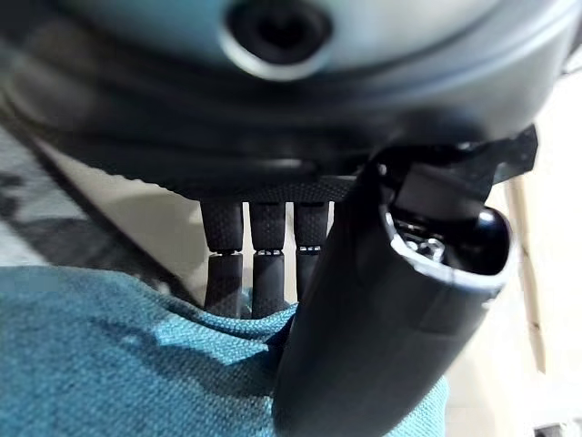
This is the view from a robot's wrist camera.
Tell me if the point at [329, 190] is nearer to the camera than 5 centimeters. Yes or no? No
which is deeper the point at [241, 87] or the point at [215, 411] point at [215, 411]
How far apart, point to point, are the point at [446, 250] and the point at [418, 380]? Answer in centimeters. 3.4
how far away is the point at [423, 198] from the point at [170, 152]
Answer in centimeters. 5.9
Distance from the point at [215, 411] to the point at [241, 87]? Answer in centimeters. 8.1
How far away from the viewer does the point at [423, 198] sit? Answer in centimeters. 6.4
